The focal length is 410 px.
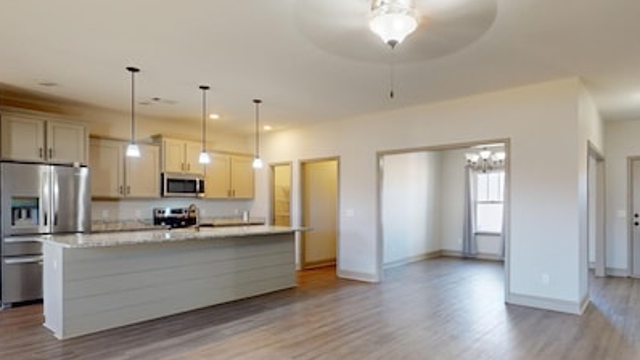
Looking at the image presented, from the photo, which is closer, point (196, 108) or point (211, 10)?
point (211, 10)

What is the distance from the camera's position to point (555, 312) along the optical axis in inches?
172

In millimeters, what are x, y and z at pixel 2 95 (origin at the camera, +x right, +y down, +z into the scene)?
(-4048, -1062, 5918)

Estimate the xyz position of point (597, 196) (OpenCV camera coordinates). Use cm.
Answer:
(489, 30, 664)

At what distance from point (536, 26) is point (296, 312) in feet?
12.4

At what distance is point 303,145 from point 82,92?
11.2ft

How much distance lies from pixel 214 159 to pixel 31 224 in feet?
9.72

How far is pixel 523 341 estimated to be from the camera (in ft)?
11.5

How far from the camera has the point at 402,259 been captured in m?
8.31

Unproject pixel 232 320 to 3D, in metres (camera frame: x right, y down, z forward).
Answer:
(-0.92, 1.55, 4.53)

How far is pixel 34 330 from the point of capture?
437 centimetres

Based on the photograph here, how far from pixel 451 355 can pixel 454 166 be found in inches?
270

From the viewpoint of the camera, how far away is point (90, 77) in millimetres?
5151

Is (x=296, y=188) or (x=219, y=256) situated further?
(x=296, y=188)

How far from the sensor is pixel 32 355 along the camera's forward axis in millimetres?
3631

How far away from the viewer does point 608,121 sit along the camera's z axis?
6668 millimetres

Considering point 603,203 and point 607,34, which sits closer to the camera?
point 607,34

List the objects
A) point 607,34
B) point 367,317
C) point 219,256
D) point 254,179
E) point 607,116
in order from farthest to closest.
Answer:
point 254,179 → point 607,116 → point 219,256 → point 367,317 → point 607,34

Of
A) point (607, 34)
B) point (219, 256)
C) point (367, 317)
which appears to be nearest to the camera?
point (607, 34)

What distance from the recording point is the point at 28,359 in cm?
356

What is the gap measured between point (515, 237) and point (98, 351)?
4.52 m

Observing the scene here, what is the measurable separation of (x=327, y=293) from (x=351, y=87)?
2.84 metres

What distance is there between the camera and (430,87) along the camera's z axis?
505 cm
